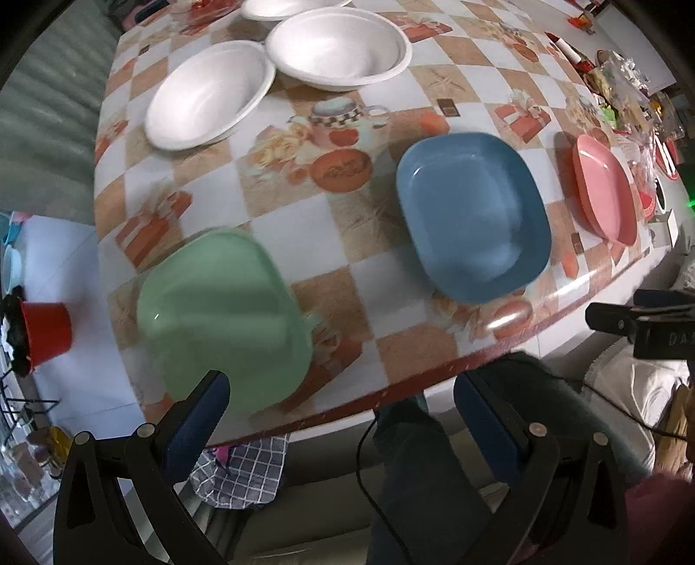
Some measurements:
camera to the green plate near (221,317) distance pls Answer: Around 18.8 centimetres
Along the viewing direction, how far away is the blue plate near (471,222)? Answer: Around 18.9 centimetres
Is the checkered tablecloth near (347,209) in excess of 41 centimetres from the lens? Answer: No
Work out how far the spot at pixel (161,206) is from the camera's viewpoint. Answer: Around 18.9 centimetres
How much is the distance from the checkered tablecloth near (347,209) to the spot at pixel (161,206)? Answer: Around 16.6 centimetres
